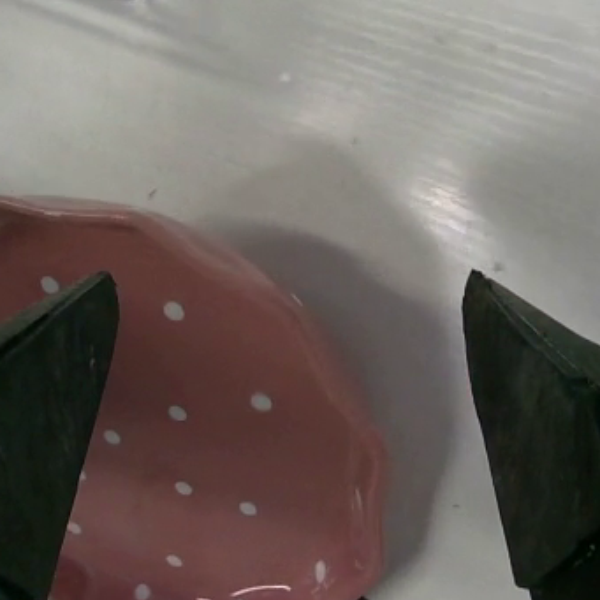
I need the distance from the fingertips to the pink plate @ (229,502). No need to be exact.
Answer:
137 mm
